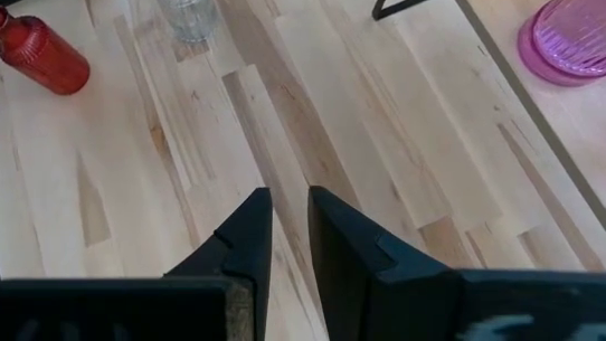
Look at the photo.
Q1. Would lifting the pink vase at pixel (x=562, y=34) straight up in the picture leave it on the left side of the image?
A1. No.

Q2. To open up the sideways distance to the pink vase at pixel (x=562, y=34), should the arm shift left or right as seen by the wrist camera?
A2. Left.

Q3. Scanning the photo from its left edge to its right, does the centre come before or after the red vase at pixel (x=32, y=49)?
A3. After.

Q4. Swiping the red vase at pixel (x=32, y=49) away from the gripper: left or right, from the camera's view?
A4. Left.

Q5. In a depth image where larger numbers mean farther from the camera, which would have the smaller value, the red vase at pixel (x=32, y=49) or the pink vase at pixel (x=562, y=34)?
A5. The pink vase.

